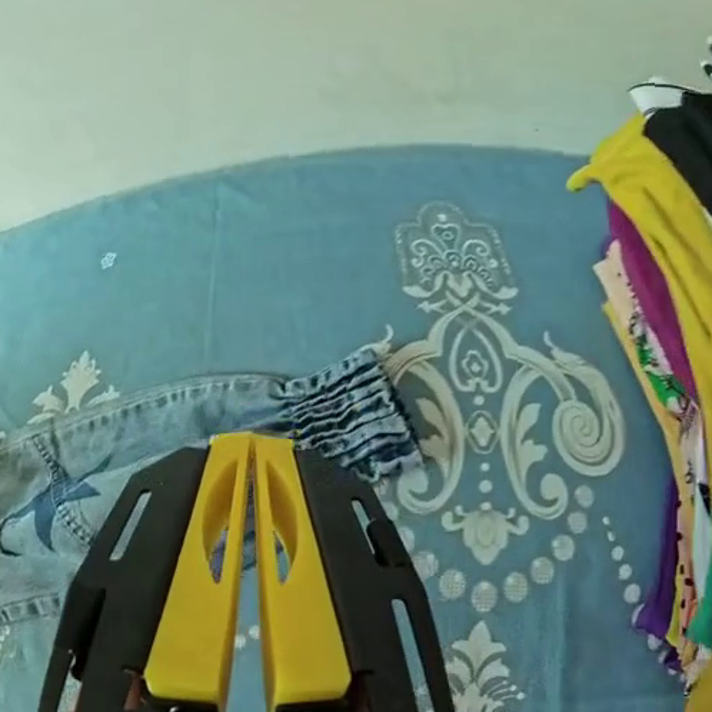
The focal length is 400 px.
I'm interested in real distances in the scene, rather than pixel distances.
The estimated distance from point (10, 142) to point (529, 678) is 0.843 m.
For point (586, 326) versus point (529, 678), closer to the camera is point (529, 678).
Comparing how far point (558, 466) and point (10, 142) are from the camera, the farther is point (10, 142).
